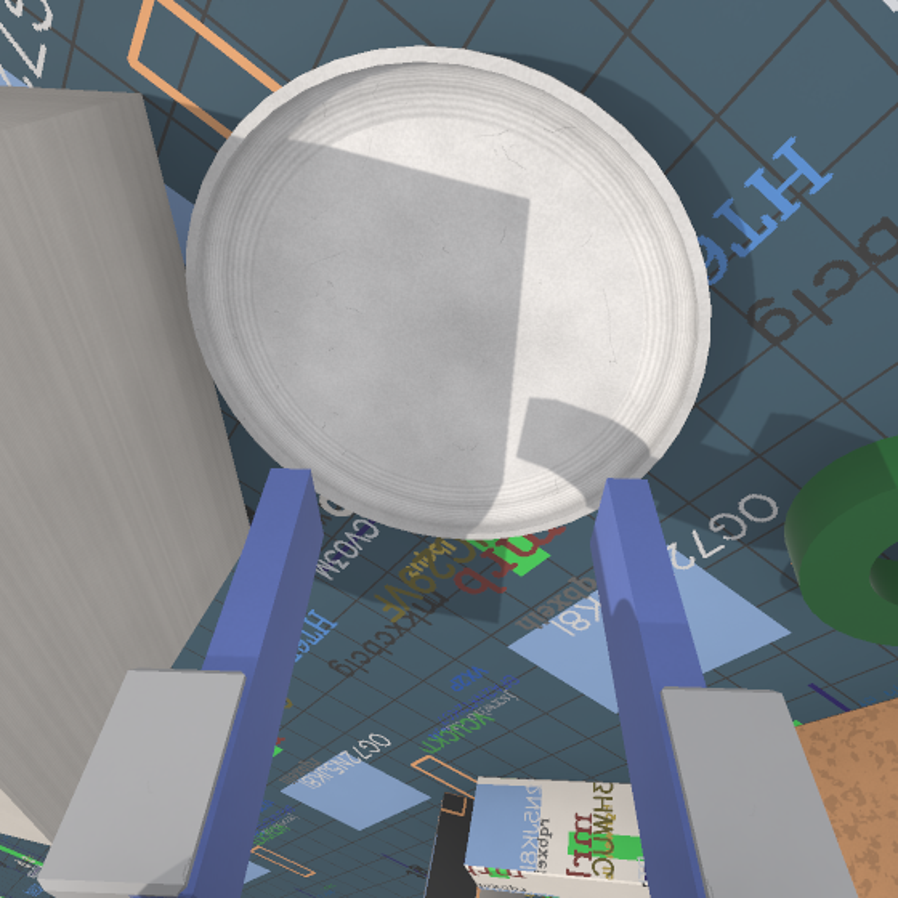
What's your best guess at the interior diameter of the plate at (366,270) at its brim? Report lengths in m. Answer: 0.13
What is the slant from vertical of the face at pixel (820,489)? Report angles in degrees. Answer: 0
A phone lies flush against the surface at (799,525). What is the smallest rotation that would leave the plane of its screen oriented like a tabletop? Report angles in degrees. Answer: 90
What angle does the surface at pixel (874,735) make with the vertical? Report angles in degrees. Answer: 0
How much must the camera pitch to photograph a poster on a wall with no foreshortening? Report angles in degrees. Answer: 51
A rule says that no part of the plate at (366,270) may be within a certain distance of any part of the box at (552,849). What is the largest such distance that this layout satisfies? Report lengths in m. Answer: 0.18
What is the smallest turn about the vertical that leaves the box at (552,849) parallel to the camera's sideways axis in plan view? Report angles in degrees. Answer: 18
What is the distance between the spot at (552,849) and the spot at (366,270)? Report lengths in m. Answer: 0.28
